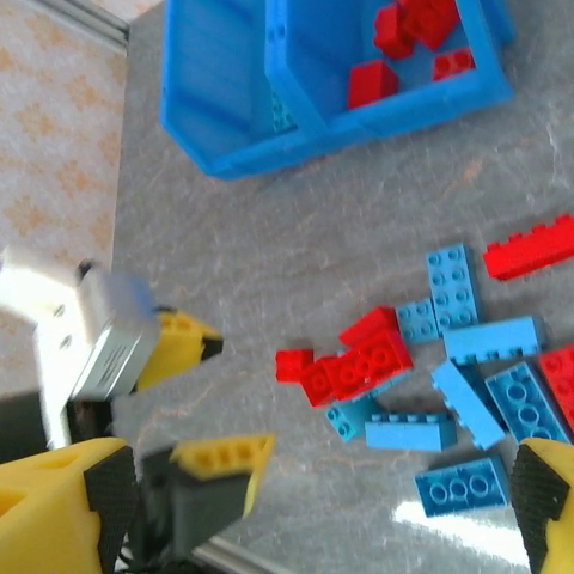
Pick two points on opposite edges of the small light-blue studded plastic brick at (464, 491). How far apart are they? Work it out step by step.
Real size ≈ 3.0 cm
Edges: (458, 465), (468, 508)
Size in the image = √((468 - 458)² + (508 - 465)²) = 44 px
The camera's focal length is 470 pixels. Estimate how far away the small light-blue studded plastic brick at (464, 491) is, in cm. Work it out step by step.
Distance from the camera = focal length × real size / size in the image = 470 × 3.0 / 44 = 32.0 cm
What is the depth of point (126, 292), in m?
0.199
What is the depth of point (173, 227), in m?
0.609
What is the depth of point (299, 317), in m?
0.467
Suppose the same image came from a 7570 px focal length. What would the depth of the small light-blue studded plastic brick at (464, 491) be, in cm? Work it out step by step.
Distance from the camera = focal length × real size / size in the image = 7570 × 3.0 / 44 = 516.1 cm
